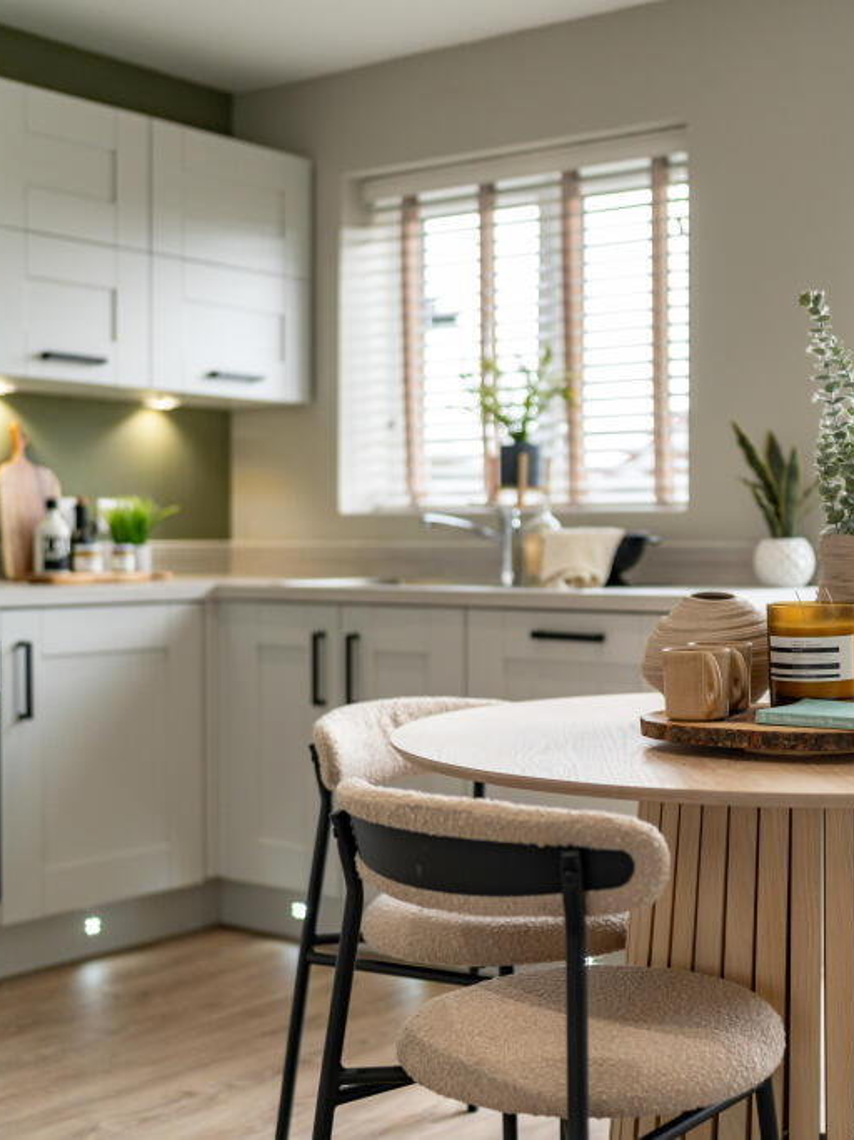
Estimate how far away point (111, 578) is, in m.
4.42
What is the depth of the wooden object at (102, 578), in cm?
443.2
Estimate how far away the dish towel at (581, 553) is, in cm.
402.2
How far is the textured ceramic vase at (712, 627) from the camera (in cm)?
221.0
